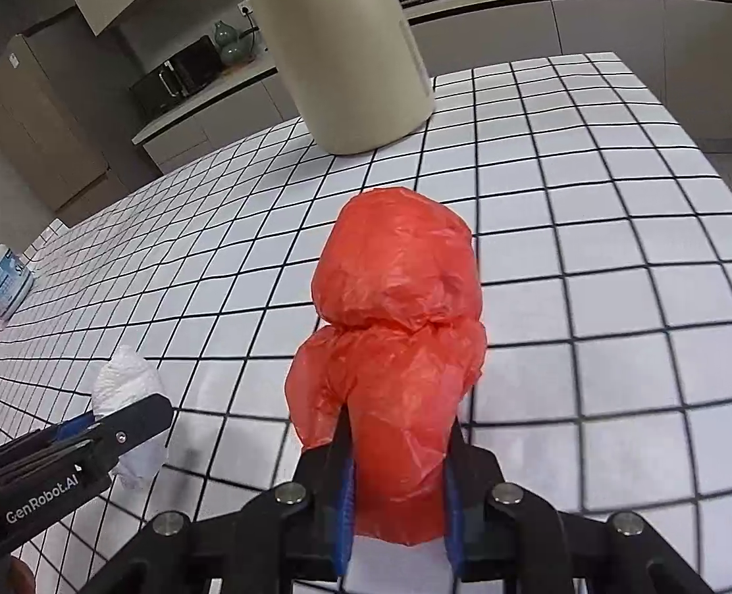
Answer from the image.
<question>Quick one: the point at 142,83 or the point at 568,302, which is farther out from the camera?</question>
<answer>the point at 142,83</answer>
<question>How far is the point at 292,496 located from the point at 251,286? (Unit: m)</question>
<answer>approximately 0.23 m</answer>
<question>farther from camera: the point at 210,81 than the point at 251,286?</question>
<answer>yes</answer>
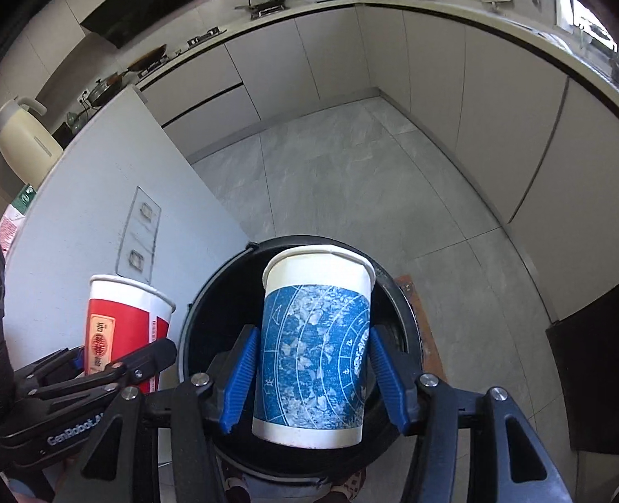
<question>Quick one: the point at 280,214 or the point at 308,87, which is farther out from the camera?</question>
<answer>the point at 308,87</answer>
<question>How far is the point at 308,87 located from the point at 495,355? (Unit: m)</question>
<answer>approximately 1.83 m</answer>
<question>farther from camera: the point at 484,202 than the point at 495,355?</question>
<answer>yes</answer>
